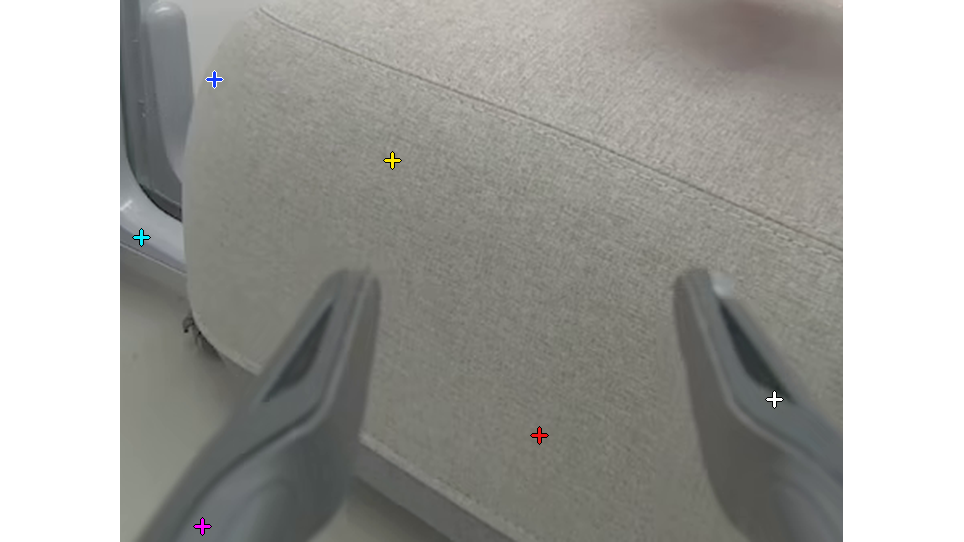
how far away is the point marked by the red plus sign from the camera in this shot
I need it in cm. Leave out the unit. 38.3
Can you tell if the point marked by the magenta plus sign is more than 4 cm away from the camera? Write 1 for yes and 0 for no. 1
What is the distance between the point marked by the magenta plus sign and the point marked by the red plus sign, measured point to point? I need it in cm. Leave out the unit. 32.4
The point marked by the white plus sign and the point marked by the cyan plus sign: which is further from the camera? point marked by the cyan plus sign
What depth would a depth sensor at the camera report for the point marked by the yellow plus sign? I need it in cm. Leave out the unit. 38.1
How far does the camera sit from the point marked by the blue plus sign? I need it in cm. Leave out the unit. 46.0
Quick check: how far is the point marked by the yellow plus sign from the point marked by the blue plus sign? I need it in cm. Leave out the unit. 14.7
